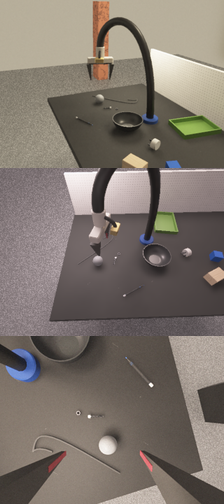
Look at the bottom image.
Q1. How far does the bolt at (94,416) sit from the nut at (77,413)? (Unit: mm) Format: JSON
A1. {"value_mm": 59}

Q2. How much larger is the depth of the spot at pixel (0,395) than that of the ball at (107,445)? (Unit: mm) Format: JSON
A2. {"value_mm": 40}

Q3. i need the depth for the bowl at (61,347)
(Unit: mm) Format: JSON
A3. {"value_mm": 269}

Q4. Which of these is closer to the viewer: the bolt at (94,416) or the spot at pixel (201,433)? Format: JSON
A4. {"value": "bolt at (94,416)"}

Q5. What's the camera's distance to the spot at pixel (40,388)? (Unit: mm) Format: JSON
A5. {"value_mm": 282}

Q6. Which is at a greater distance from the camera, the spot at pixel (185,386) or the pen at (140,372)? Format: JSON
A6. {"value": "spot at pixel (185,386)"}

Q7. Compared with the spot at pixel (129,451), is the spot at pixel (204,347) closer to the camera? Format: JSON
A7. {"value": false}

